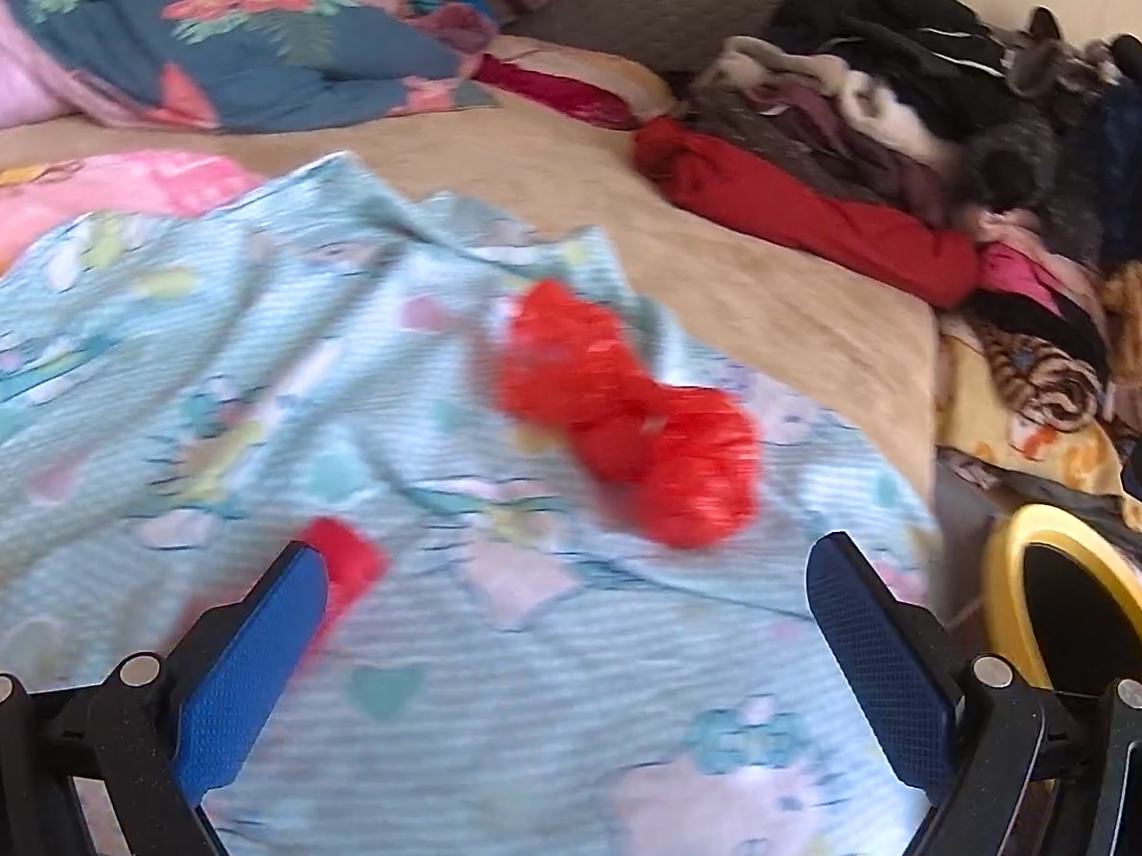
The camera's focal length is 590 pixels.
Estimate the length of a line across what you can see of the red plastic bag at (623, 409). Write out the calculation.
True size ≈ 15.1 cm
Opposite edges: (516, 315), (749, 520)
Apparent size = sqrt((749 - 516)^2 + (520 - 315)^2) = 310 px
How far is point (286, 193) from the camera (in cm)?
40.3
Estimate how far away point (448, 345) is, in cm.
31.3
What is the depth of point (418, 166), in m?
0.63
